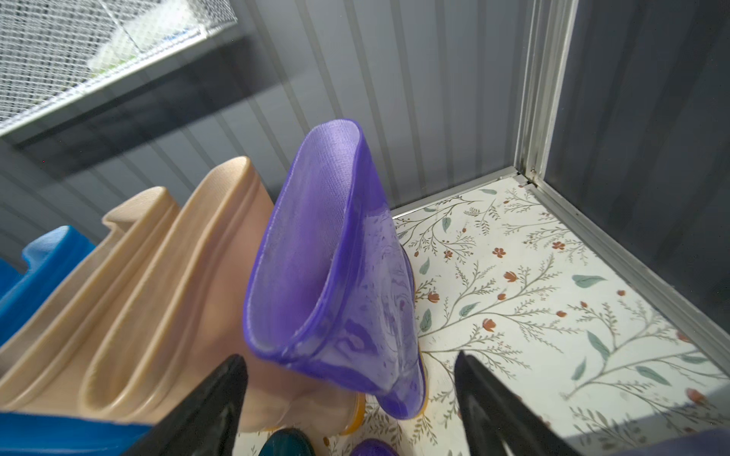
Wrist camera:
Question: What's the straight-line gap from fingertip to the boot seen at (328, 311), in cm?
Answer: The fingertips are 2.3 cm from the boot seen at (328, 311).

